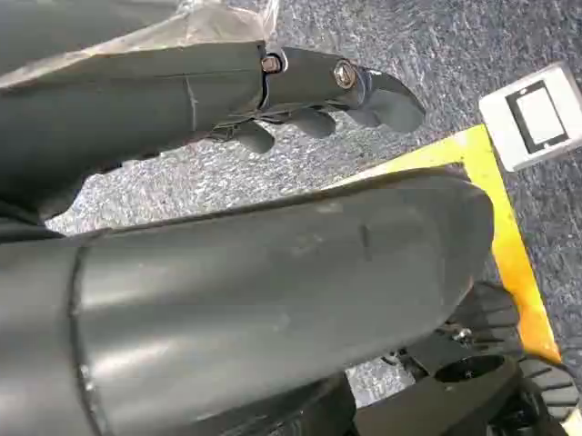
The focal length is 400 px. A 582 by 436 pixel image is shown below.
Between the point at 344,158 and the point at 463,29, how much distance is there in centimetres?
22.3

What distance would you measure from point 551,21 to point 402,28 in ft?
0.56

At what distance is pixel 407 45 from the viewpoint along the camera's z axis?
51.4 centimetres

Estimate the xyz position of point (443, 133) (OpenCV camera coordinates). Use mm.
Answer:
(201, -112, 513)

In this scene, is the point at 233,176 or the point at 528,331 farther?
the point at 233,176

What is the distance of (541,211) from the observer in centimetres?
47.0

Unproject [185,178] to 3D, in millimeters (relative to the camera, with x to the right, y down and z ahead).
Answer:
(-186, -70, 709)

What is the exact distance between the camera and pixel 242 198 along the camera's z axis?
0.66 meters

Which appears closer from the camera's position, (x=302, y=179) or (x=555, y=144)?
(x=555, y=144)

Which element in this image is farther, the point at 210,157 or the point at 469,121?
the point at 210,157

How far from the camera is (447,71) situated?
499 millimetres

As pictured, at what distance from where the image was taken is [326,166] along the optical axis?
23.25 inches

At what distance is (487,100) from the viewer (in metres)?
0.48

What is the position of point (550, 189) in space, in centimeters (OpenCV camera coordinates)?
(31.3, -3.5, 46.2)

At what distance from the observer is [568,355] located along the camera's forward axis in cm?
48.3

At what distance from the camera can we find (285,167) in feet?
2.04

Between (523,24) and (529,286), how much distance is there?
317 mm

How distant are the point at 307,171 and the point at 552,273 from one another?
1.166 feet

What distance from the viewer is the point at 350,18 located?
0.54 m

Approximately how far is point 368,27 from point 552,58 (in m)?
0.23

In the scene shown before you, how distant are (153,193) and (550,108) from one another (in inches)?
25.23
